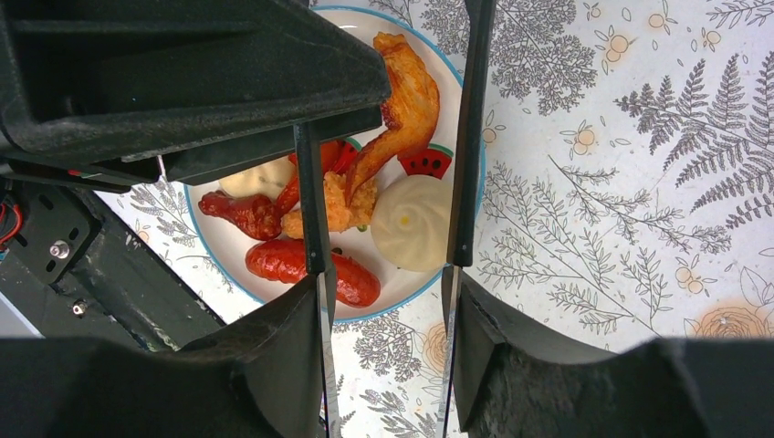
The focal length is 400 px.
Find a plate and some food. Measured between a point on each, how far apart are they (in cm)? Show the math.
Plate: at (361, 22), depth ≈ 25.0 cm
Food: at (412, 212), depth ≈ 22.4 cm
Offset across the image ≈ 12.5 cm
Depth offset = 25.0 - 22.4 = 2.6 cm
Distance = √(offset across the image² + depth offset²) = √(12.5² + 2.6²) = 12.8 cm
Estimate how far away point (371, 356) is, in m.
0.283
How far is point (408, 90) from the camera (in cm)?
23.7
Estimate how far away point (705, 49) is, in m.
0.236
